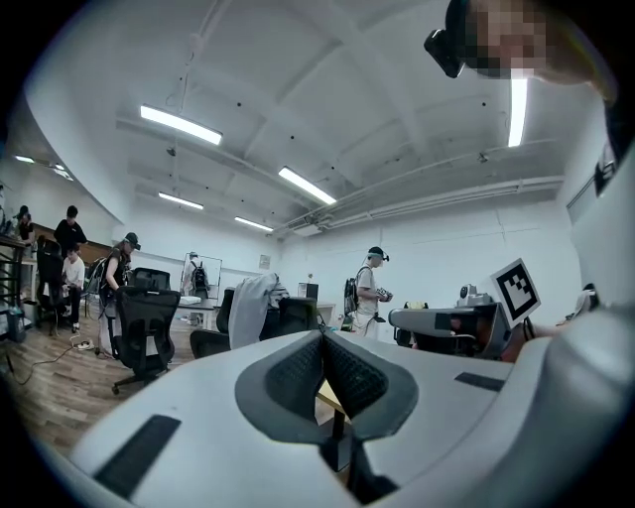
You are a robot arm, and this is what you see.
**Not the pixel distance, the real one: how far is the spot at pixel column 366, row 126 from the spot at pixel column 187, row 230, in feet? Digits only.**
17.6

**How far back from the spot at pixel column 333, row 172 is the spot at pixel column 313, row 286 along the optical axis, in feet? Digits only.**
1.7

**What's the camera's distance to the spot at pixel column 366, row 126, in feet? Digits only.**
6.7

